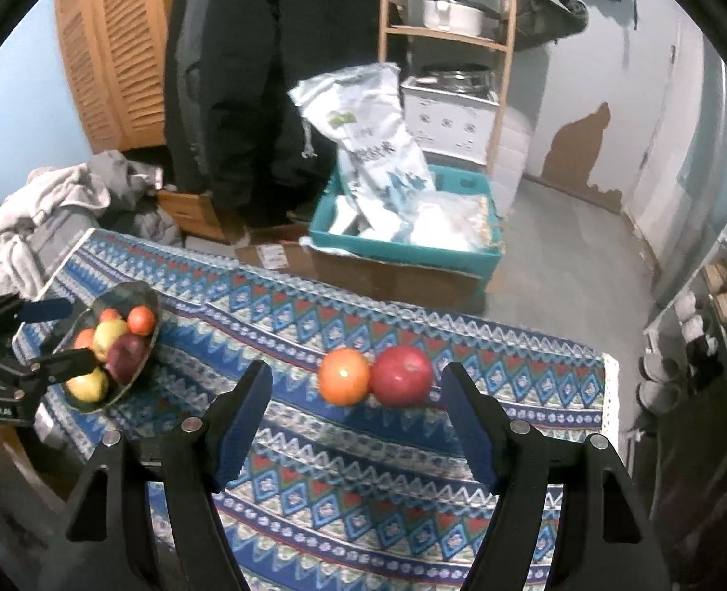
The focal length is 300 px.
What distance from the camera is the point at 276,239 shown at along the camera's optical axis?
0.87 m

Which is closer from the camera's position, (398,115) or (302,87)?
(302,87)

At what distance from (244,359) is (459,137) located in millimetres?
634

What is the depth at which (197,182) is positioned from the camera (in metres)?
0.66

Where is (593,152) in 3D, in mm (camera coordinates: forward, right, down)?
(1039, 1178, -719)

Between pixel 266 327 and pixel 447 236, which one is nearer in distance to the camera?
pixel 266 327

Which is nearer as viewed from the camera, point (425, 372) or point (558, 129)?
point (425, 372)

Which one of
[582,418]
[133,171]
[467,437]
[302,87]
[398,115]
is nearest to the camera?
[467,437]

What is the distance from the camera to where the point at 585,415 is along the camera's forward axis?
0.920ft

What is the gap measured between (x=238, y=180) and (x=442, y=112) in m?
0.49

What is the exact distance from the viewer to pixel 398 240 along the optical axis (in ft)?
1.79

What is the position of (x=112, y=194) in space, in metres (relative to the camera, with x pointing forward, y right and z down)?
(0.657, -0.799, -0.322)

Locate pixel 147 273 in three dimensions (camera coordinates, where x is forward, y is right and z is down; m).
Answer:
(0.447, -0.401, -0.039)

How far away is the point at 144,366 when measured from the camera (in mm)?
313

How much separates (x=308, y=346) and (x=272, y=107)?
497mm

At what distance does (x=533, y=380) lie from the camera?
32.4cm

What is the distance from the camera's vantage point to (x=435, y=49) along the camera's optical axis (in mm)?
637

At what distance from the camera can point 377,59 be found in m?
0.52

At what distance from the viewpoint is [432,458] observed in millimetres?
290

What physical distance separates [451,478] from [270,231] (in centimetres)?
78.9

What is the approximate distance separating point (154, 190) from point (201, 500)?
3.946 ft

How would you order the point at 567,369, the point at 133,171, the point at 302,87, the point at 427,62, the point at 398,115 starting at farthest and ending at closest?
1. the point at 133,171
2. the point at 427,62
3. the point at 398,115
4. the point at 302,87
5. the point at 567,369

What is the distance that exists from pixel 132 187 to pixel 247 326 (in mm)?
824
